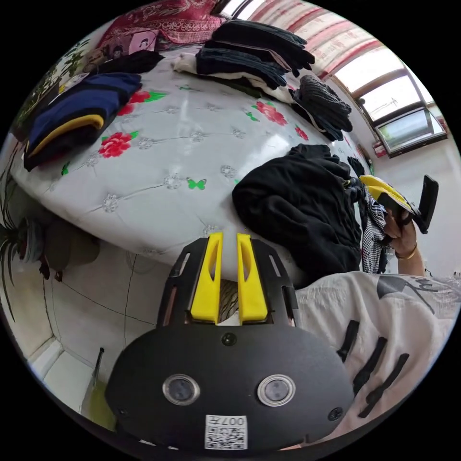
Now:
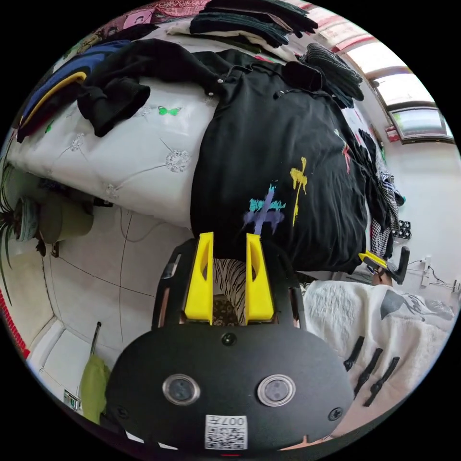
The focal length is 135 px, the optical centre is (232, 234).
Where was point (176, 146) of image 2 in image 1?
[208, 222]
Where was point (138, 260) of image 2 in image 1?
[144, 291]
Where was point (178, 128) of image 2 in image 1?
[207, 204]
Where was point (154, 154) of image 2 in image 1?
[191, 229]
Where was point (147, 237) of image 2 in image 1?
[153, 269]
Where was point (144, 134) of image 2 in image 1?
[179, 209]
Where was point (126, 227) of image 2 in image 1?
[132, 258]
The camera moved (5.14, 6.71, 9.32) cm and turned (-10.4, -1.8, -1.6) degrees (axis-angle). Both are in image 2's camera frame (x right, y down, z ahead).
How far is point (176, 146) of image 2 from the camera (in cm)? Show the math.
Match in image 1: (208, 222)
Lens distortion: too large to triangulate
Depth ≈ 18.6 cm
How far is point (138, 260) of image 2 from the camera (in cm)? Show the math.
Match in image 1: (144, 291)
Lens distortion: too large to triangulate
Depth ≈ 97.9 cm
